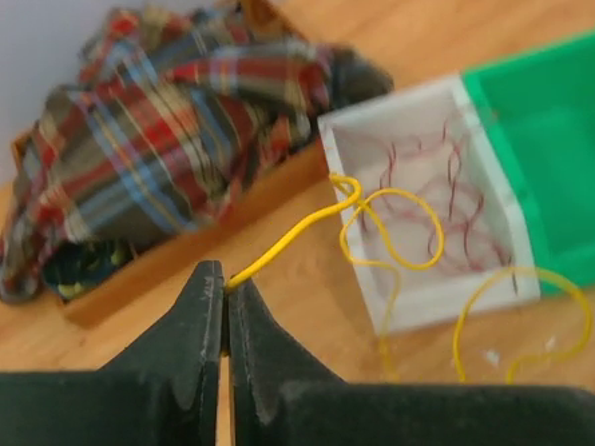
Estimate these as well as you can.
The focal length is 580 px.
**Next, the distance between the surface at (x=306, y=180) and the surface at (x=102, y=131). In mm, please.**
Approximately 199 mm

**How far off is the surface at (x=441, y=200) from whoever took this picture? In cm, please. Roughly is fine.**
Approximately 52 cm

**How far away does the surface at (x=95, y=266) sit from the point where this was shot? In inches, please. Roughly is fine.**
Approximately 20 in

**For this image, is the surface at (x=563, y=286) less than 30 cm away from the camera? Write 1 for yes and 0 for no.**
0

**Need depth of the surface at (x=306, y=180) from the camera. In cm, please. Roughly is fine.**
Approximately 56 cm

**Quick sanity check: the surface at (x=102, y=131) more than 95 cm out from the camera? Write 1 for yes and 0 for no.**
0

